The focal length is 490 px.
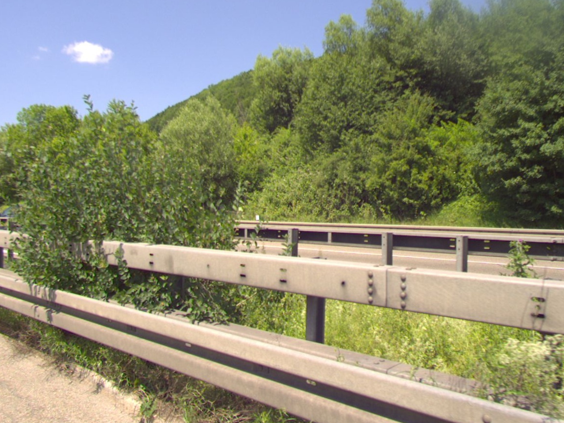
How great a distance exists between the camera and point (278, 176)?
38.2 metres

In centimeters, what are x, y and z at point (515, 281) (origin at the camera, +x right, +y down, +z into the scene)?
(469, 137, 966)

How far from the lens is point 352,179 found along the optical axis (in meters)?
28.3

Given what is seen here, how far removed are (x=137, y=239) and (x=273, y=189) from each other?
30.3 meters

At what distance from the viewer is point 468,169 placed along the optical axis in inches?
879

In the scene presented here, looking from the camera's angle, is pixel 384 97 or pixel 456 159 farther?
pixel 384 97

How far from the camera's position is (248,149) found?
37.3m

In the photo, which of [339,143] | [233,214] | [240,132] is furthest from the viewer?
[240,132]

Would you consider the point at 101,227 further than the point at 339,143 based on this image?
No

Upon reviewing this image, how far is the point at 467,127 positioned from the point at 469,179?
348 cm

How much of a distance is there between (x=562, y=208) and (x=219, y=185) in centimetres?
2145

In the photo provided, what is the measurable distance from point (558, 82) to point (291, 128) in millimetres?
24895

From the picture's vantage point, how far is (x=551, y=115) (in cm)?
1996

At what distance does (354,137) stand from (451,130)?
6.15 m

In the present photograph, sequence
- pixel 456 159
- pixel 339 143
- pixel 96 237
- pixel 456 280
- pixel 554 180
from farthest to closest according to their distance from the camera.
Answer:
pixel 339 143 → pixel 456 159 → pixel 554 180 → pixel 456 280 → pixel 96 237

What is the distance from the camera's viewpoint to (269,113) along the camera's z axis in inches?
1781

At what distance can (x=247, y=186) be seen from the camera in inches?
201

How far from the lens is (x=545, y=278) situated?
9980 millimetres

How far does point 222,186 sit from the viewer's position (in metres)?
3.83

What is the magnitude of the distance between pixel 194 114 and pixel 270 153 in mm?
6929

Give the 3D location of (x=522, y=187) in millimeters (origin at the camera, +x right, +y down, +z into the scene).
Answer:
(10235, -1000, 20353)

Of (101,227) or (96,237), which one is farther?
(96,237)

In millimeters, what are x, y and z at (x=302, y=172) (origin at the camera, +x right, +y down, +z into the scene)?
(1480, -2646, 34079)
